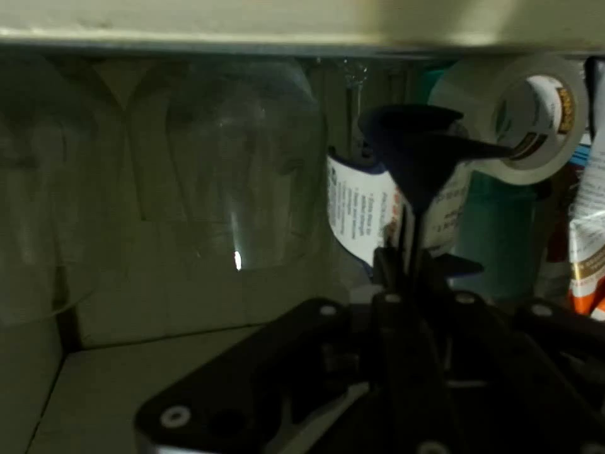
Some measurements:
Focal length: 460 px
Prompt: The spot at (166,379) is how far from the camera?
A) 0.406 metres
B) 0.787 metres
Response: A

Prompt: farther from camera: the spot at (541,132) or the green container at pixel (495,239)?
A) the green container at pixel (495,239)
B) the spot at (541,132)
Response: A

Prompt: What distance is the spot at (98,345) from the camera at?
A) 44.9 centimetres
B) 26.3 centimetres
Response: A

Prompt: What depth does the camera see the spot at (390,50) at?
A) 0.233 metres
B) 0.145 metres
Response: B

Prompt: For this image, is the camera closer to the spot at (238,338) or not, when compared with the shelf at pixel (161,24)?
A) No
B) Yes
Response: A

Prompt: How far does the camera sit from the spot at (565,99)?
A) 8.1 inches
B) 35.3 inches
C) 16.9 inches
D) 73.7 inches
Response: A

